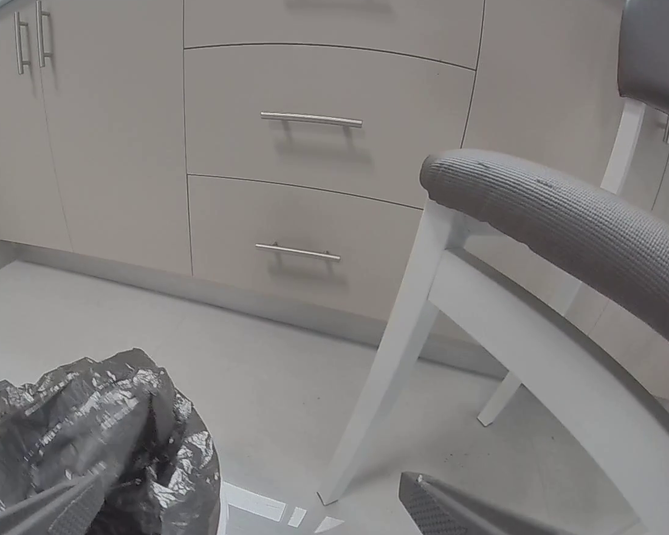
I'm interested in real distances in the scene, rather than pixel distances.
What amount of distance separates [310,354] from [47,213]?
0.766m

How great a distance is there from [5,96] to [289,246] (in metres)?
0.805

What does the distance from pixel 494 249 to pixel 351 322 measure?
0.331 metres

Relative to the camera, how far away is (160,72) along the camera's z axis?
457 mm

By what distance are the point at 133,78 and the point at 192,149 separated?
0.181 meters

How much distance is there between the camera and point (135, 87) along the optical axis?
1.538 feet

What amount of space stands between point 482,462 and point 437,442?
0.304ft

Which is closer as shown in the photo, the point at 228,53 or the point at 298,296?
the point at 228,53

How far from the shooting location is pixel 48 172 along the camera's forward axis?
0.549 m

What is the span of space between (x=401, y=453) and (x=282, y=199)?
0.480 m

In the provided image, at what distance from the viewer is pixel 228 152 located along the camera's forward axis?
516mm

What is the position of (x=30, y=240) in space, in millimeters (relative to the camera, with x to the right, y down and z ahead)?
(-858, -122, 641)

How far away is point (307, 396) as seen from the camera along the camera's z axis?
1.813 feet

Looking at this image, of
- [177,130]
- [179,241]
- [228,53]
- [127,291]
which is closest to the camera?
[228,53]

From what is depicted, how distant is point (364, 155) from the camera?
19.76 inches

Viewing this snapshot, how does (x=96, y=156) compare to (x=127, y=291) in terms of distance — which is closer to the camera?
(x=96, y=156)

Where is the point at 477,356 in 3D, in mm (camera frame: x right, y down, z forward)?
(333, 187, 697)

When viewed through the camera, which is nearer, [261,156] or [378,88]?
[378,88]

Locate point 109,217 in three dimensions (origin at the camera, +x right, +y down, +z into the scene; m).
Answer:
(-0.490, -0.133, 0.590)

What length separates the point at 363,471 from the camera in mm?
440

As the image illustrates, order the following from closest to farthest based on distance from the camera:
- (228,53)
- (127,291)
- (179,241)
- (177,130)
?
(228,53), (177,130), (179,241), (127,291)

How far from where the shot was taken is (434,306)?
239 millimetres

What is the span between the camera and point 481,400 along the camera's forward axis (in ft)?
2.093
